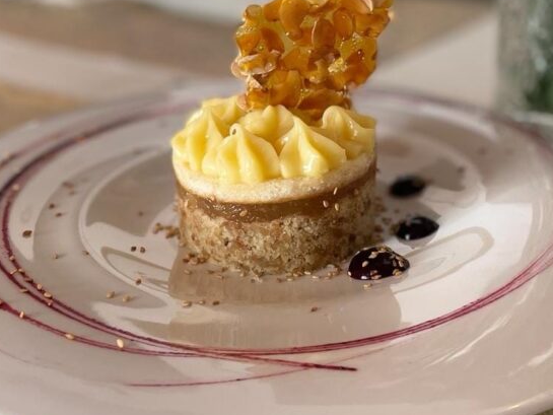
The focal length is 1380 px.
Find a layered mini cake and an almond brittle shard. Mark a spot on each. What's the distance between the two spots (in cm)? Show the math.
Layered mini cake: pixel (286, 140), depth ≈ 50.8 cm
Almond brittle shard: pixel (310, 46), depth ≈ 51.2 cm
Offset in the image plane ≈ 3.5 cm
Depth offset = 51.2 - 50.8 = 0.4 cm
Straight-line distance = √(offset in the image plane² + depth offset²) = √(3.5² + 0.4²) = 3.5 cm
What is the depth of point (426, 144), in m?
0.59
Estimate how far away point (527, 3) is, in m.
0.64
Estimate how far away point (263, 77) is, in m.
0.51
